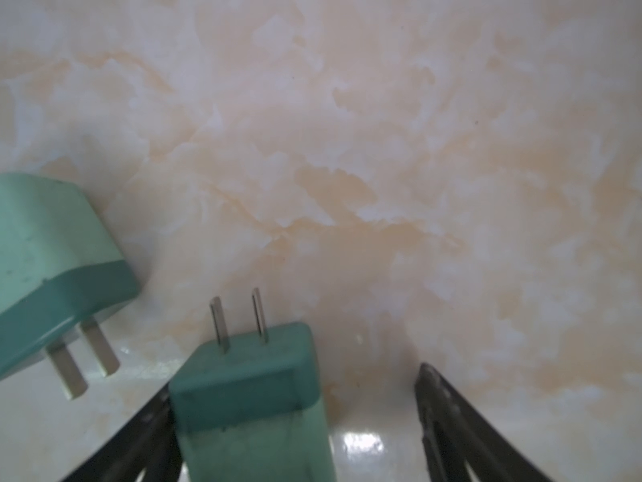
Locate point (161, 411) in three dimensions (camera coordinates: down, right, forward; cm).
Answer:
(4.5, -4.5, 7.5)

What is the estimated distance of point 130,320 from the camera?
0.305 feet

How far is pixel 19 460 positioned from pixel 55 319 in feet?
0.24

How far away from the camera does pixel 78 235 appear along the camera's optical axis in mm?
76

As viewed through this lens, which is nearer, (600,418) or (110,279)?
(110,279)

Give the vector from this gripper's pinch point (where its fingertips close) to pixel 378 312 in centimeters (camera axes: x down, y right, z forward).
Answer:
(-2.6, 2.4, 0.1)

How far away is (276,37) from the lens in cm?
9.2

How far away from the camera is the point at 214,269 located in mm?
94

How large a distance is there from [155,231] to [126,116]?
0.04m

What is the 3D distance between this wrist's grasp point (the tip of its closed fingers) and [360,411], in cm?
1.9

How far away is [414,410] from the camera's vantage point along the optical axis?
0.323 feet

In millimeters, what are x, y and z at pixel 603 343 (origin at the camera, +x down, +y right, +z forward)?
(34, 99, 101)

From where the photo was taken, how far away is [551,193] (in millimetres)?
98

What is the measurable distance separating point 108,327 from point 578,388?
0.551ft

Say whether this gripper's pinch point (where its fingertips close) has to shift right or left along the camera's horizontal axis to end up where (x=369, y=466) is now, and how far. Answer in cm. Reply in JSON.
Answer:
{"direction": "right", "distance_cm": 2.1}

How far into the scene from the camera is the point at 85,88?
0.09 metres

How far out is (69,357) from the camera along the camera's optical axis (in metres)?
0.08

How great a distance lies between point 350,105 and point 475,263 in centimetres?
6.8

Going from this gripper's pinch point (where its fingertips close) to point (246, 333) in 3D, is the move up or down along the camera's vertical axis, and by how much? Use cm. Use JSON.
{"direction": "up", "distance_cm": 1.9}

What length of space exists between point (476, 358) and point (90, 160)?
15.2 cm

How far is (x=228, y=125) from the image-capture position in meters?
0.09

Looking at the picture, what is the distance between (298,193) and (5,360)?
0.09 meters

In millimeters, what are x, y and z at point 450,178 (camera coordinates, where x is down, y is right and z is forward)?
(-20, 45, 97)
